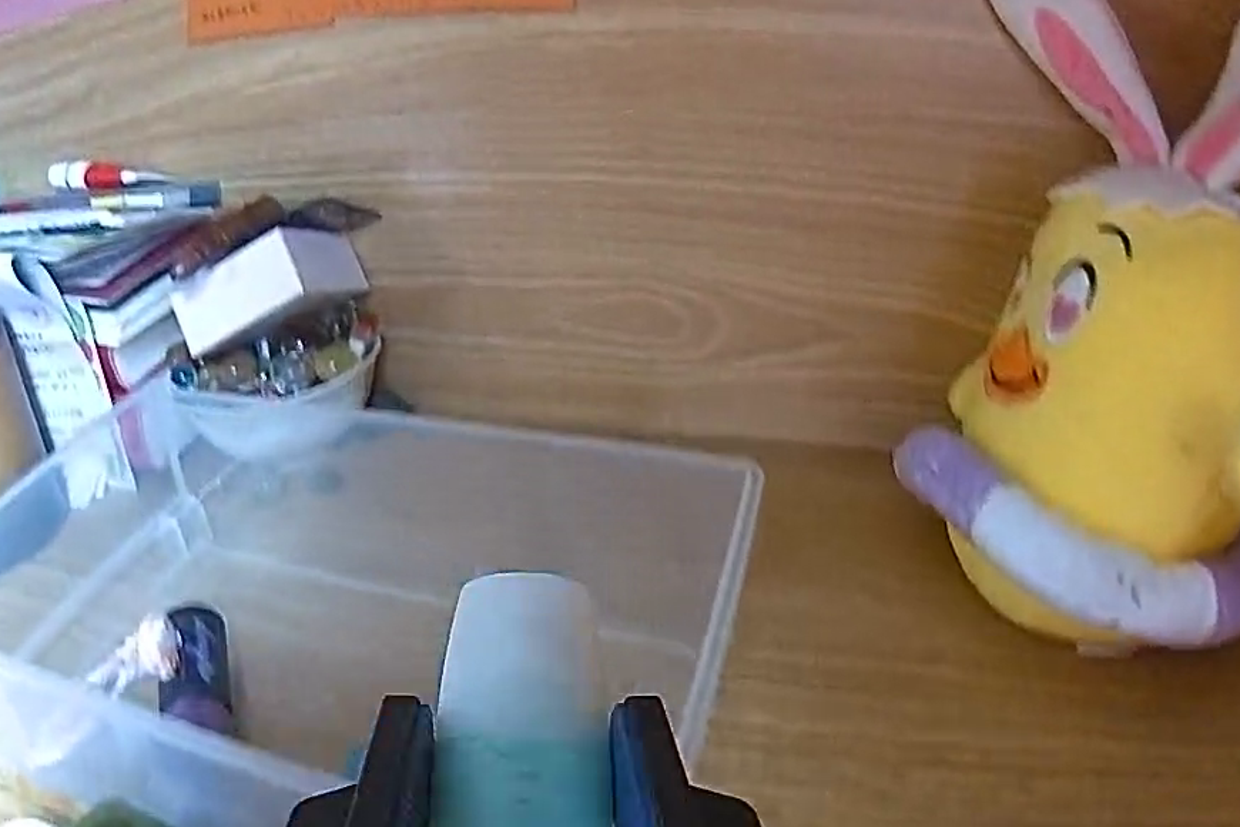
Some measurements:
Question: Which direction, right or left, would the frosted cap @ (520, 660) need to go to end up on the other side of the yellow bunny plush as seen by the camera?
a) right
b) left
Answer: a) right

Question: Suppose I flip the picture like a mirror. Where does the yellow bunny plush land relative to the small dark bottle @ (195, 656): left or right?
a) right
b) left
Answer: b) left

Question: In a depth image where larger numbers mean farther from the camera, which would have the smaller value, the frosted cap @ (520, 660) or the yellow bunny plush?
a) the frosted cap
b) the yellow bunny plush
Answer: a) the frosted cap

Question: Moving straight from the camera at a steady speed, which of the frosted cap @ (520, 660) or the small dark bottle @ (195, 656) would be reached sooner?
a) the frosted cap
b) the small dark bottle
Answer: a) the frosted cap

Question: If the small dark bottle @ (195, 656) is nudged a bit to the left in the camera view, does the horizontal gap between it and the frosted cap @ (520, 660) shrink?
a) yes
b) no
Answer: b) no

